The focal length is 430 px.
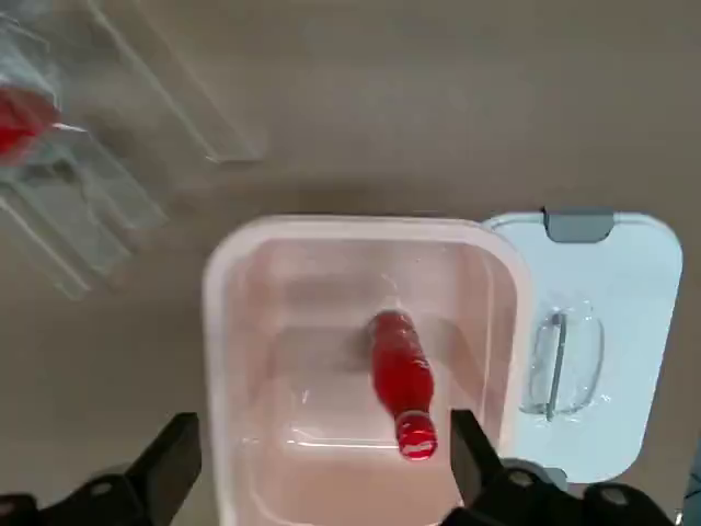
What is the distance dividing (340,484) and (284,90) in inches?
16.35

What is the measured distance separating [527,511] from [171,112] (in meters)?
0.427

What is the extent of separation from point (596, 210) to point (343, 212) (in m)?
0.255

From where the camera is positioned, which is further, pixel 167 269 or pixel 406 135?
pixel 167 269

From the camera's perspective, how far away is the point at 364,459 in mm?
493

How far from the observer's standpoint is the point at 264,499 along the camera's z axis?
0.417 metres

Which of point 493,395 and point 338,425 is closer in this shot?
point 493,395

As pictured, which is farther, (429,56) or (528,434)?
(528,434)

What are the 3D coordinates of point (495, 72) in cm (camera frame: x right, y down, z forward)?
(13.4, -17.9, 39.2)

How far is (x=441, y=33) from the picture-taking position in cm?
38.3

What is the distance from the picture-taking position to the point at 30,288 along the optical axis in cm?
44.9

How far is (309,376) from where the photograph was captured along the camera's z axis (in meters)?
0.476

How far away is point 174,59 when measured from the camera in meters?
0.390

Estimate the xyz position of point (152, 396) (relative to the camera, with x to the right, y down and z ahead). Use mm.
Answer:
(-229, 151, 484)

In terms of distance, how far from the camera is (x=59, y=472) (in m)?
0.511

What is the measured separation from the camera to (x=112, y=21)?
38.1cm

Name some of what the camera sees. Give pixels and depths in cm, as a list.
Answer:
- pink basket (236, 363): 34.4 cm
- Coca-Cola bottle (402, 367): 35.4 cm
- white lid (586, 439): 49.2 cm

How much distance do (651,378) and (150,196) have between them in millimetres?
575
